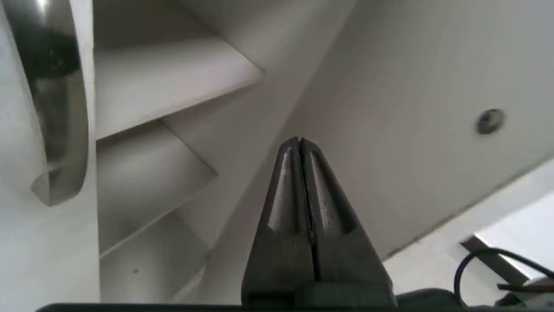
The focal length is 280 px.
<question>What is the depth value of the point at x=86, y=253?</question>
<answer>18.3 cm</answer>
